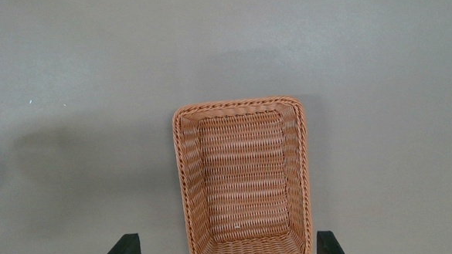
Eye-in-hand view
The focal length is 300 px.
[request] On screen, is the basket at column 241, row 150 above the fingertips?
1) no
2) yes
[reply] 2)
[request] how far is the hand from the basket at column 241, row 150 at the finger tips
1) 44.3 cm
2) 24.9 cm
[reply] 1)
